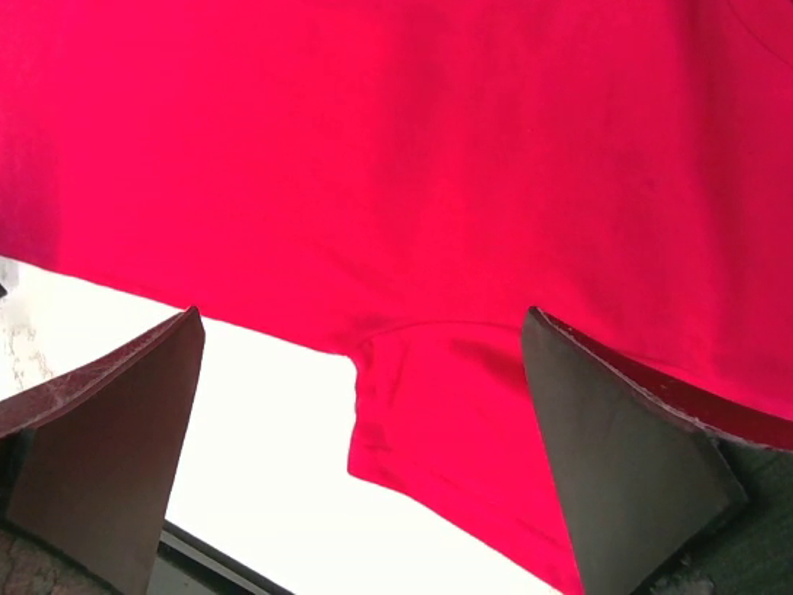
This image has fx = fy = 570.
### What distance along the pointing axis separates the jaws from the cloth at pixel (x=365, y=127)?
146mm

